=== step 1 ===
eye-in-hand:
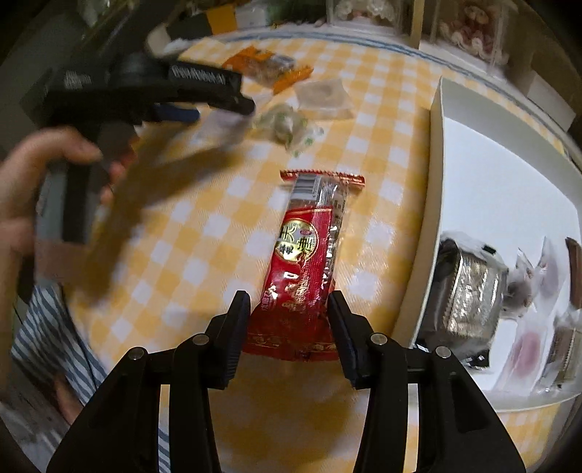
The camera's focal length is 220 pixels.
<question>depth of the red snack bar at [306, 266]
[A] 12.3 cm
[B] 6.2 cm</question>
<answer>A</answer>
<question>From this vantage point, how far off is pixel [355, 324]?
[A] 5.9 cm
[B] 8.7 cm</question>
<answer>B</answer>
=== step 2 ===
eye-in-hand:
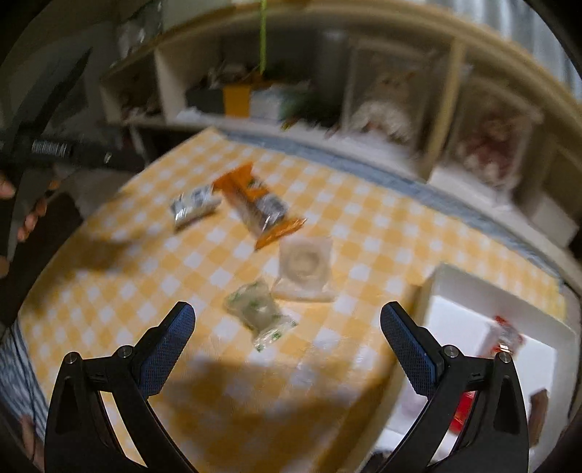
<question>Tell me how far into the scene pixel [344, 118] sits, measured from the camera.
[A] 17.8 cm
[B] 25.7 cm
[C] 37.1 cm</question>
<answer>C</answer>
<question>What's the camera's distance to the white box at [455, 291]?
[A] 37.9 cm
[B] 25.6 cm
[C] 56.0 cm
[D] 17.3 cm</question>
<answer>D</answer>
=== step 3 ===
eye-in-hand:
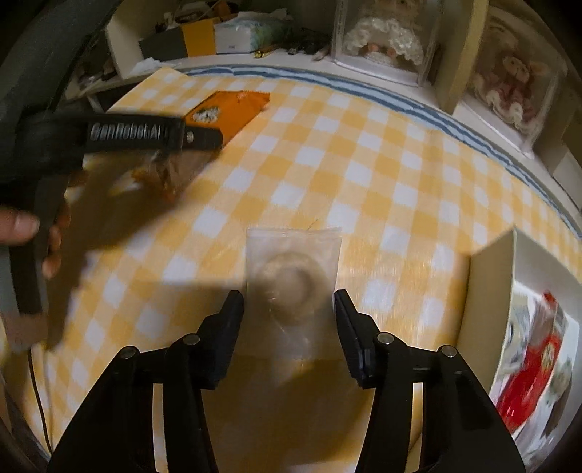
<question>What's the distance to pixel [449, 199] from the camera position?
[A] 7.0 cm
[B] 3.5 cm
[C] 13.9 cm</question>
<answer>C</answer>
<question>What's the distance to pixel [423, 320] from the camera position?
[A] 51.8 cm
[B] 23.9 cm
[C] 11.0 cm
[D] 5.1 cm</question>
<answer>C</answer>
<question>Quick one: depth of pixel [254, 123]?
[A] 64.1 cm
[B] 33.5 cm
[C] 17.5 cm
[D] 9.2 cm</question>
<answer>C</answer>
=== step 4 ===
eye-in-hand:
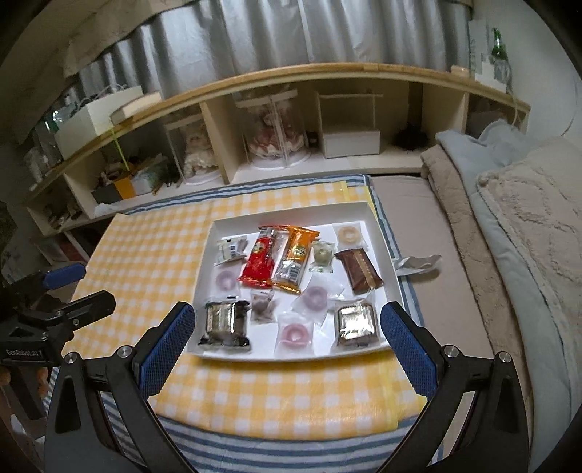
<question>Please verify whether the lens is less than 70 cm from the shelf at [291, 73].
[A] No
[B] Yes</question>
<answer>B</answer>
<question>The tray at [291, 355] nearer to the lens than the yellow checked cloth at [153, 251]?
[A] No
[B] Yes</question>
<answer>B</answer>
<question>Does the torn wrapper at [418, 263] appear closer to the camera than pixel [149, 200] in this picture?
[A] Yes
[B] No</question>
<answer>A</answer>
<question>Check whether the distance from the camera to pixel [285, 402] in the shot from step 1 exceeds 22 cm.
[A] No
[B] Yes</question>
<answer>A</answer>
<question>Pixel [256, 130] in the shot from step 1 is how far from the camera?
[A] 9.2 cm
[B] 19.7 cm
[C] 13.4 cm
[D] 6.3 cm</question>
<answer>B</answer>
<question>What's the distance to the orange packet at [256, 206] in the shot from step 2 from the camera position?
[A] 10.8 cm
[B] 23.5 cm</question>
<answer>B</answer>
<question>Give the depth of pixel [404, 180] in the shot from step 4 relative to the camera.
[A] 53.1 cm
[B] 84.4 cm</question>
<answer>A</answer>
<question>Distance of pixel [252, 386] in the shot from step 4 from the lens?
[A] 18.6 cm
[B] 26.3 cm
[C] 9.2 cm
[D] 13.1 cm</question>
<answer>B</answer>
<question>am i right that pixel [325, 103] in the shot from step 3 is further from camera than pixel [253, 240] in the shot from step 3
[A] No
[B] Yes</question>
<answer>B</answer>
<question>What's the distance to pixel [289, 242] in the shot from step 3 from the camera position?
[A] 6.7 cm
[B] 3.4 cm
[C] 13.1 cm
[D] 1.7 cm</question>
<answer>C</answer>
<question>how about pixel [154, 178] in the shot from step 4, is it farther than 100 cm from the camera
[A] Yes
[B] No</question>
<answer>B</answer>
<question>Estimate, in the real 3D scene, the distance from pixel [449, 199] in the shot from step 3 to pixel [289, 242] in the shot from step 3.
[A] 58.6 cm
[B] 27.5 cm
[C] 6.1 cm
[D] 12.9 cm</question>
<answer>D</answer>
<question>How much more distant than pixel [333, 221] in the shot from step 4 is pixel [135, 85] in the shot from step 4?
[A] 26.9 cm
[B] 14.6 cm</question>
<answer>B</answer>
